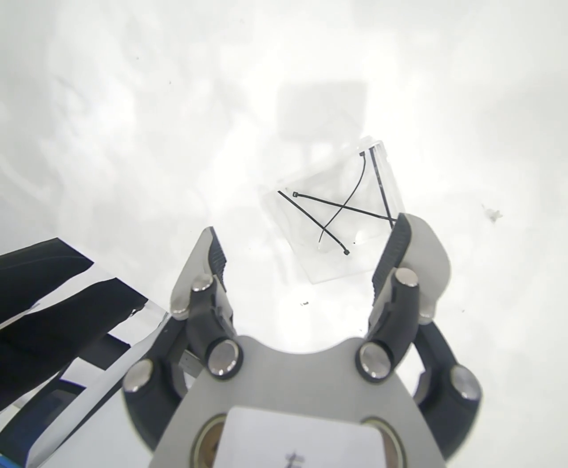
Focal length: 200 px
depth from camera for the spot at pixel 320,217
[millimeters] 192 millimeters
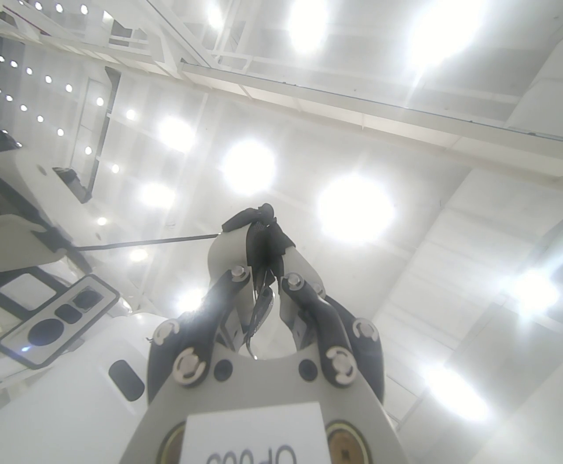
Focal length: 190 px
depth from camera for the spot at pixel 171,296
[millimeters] 4886 millimeters
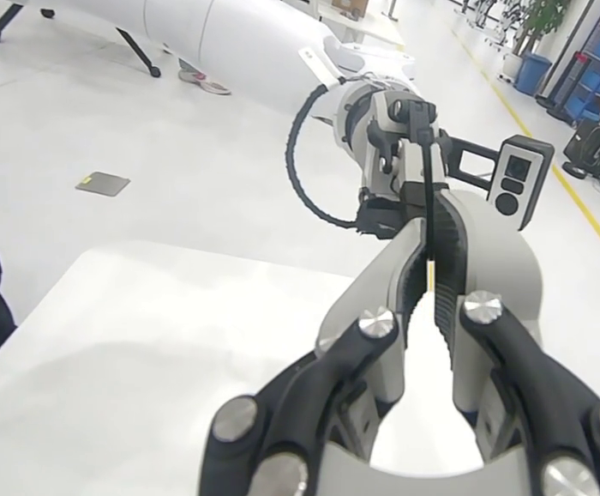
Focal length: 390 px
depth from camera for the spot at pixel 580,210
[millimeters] 2412 millimeters
